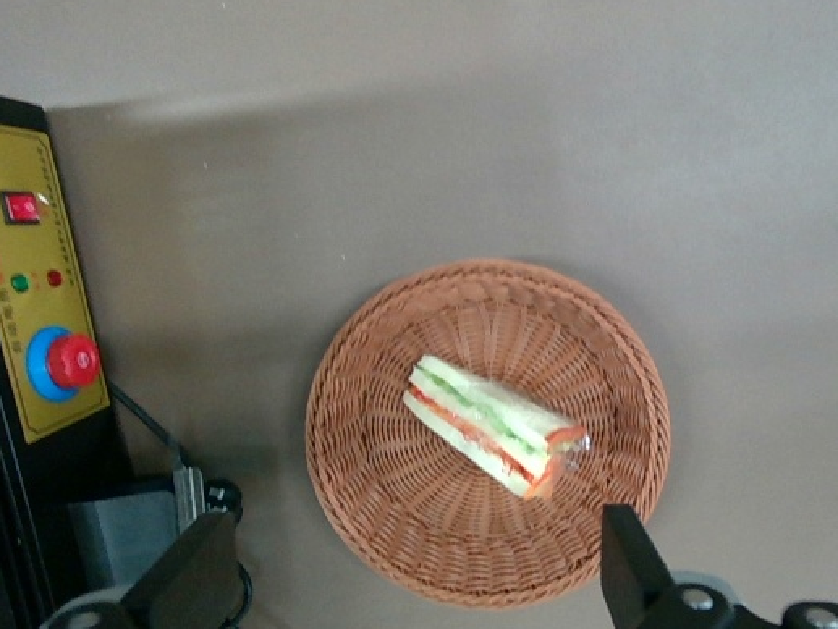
Judging by the image, how wide do you think the sandwich is? No need to be exact.

6 cm

Depth to the red button, please. No need to be exact.

49 cm

what is distance of the round reddish-brown basket to the camera
No need to be exact.

55 cm

